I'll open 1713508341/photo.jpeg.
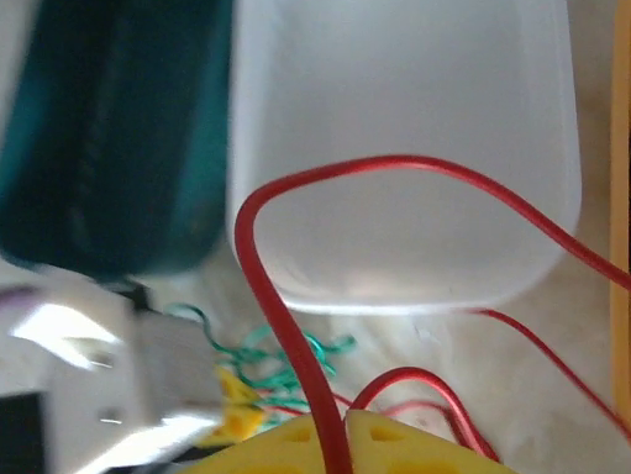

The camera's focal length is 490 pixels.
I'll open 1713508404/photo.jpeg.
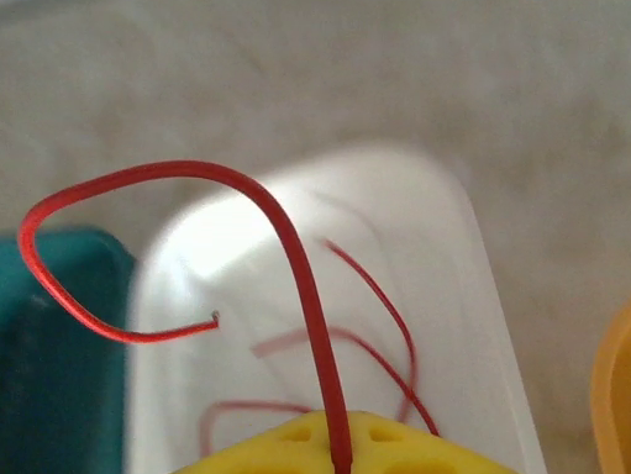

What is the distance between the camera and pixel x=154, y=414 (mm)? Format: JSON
{"estimate_mm": 216}
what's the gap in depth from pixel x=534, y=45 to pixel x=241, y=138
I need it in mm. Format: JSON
{"estimate_mm": 64}
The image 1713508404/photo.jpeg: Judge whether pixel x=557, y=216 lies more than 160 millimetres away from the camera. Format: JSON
{"estimate": true}
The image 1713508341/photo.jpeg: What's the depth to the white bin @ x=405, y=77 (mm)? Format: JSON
{"estimate_mm": 295}
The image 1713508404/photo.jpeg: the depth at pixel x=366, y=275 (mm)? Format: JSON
{"estimate_mm": 259}
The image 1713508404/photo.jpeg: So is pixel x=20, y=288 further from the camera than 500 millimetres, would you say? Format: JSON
{"estimate": false}
